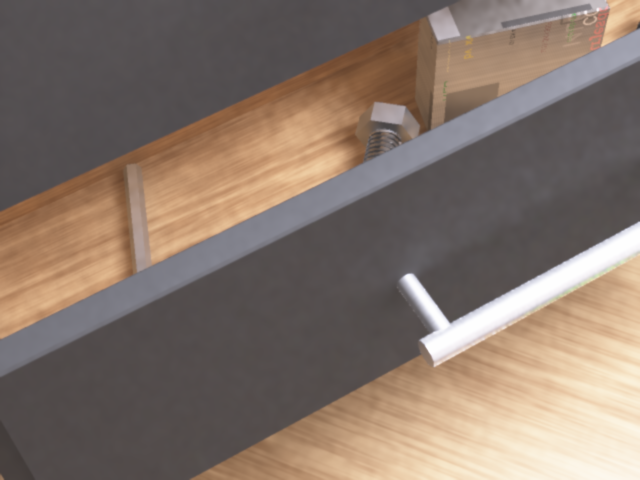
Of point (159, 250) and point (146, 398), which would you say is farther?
point (159, 250)

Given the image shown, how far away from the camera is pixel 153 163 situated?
0.582m

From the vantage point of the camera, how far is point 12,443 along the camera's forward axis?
594 millimetres

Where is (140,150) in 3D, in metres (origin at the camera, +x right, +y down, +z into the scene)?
(-0.084, -0.042, 0.576)

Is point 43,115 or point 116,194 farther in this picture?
point 116,194

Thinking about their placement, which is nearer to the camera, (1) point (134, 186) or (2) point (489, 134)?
(2) point (489, 134)

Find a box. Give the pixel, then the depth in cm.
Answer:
[498, 49], 54.2 cm

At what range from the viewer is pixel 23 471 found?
2.037ft

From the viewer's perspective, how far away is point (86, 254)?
55.5 cm

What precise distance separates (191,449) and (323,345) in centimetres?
6.6

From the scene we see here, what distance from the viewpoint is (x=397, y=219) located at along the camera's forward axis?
42.4 cm

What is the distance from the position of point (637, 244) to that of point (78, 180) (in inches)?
10.09

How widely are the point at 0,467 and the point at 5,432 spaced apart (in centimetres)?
3.2

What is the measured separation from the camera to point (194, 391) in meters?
0.441

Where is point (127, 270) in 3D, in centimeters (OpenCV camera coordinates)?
(-8.6, 1.4, 55.0)

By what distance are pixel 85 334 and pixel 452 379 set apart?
1.203 ft

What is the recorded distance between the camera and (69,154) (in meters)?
0.376

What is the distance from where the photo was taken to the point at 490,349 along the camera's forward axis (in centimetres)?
71.7
